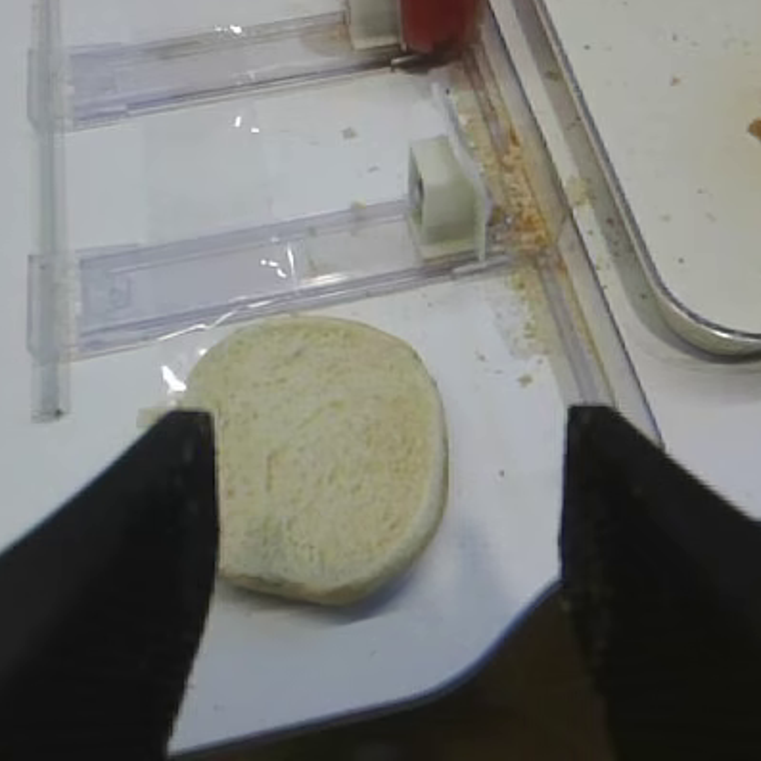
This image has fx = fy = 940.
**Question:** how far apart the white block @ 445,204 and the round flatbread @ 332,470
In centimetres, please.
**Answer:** 9.0 cm

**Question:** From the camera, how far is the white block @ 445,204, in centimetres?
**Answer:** 30.0 cm

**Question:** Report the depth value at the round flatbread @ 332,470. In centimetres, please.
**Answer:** 27.3 cm

